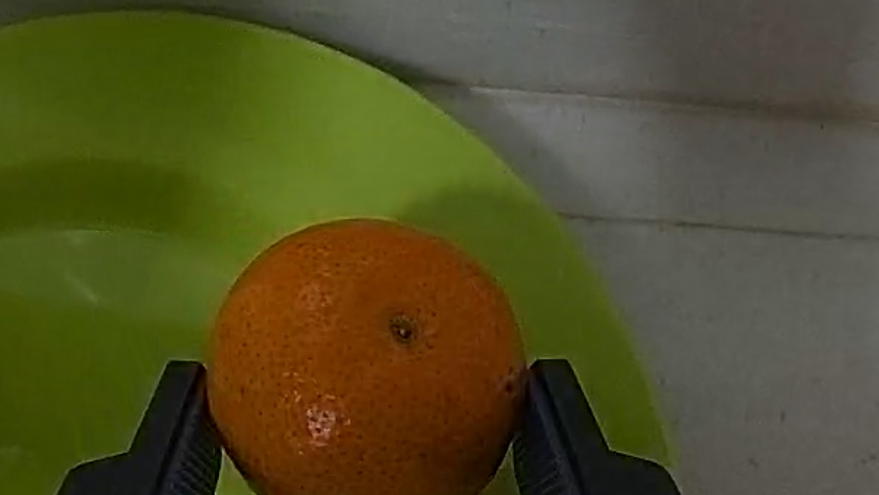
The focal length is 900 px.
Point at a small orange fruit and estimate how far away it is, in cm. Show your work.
Location: (365, 352)
Edge pixels: (217, 317), (510, 435)
Size in the image = √((510 − 217)² + (435 − 317)²) = 316 px
Real size ≈ 3.9 cm
Depth = focal length × real size ÷ size in the image = 900 × 3.9 ÷ 316 = 11.1 cm
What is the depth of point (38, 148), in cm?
18.2
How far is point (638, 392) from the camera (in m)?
0.136
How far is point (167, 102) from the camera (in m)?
0.181
